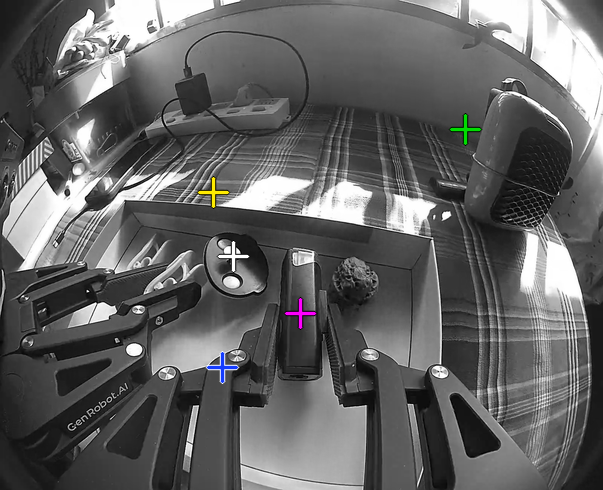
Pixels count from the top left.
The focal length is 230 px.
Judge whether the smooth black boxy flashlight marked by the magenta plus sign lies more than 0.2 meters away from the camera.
No
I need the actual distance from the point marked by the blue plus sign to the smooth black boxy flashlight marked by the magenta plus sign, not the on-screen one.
Around 0.044 meters
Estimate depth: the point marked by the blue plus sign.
Around 0.070 meters
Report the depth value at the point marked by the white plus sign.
Around 0.137 meters
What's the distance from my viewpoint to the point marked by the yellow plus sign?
Around 0.206 meters
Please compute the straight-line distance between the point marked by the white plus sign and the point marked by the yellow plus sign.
Around 0.102 meters
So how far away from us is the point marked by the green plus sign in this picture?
Around 0.294 meters
